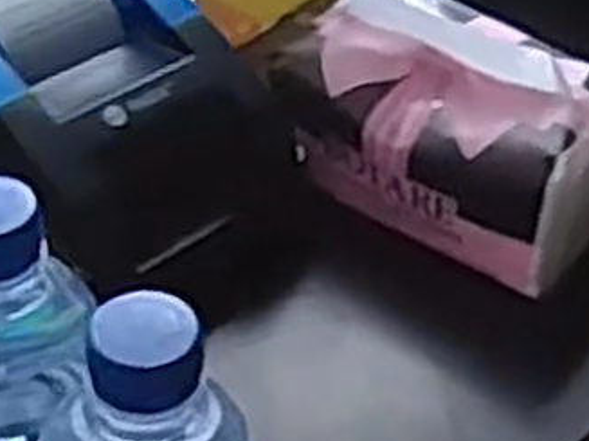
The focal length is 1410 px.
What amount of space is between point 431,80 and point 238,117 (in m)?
0.08

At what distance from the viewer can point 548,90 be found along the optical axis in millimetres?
567

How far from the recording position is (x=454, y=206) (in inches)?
22.73

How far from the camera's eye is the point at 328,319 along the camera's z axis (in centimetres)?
59.2

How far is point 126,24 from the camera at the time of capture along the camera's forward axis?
0.59m

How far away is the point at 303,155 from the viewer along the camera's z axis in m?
0.60

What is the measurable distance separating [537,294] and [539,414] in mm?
52

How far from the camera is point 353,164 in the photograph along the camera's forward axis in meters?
0.60

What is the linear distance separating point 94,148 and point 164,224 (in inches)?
1.68

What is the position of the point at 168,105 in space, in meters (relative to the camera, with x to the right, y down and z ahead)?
(-0.050, -0.046, 0.558)

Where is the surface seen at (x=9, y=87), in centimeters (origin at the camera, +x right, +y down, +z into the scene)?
(-11.0, -5.1, 53.9)

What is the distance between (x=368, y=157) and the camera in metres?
0.59

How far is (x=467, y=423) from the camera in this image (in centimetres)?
54.3

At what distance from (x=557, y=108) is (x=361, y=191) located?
9.4 cm

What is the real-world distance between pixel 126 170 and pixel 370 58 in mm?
120

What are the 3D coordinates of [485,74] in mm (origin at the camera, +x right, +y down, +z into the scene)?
(78, -60, 576)

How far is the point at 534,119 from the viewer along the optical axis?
22.14 inches

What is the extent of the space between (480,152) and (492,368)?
8.7 centimetres
